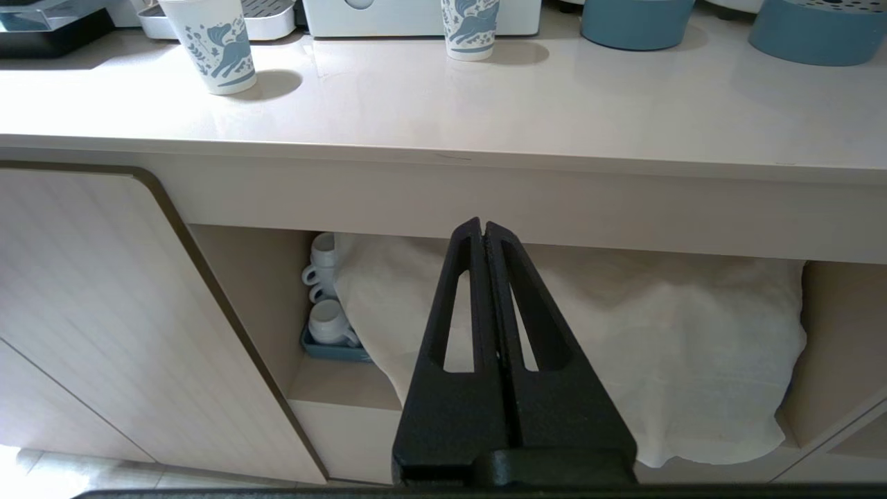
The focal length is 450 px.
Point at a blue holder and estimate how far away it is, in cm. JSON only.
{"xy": [633, 25], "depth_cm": 49.1}
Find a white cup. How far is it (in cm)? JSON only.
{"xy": [330, 330], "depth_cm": 76.2}
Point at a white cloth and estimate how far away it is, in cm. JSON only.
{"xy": [682, 319], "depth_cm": 62.5}
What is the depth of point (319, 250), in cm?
75.6
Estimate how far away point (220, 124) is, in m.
0.408
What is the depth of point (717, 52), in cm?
49.8
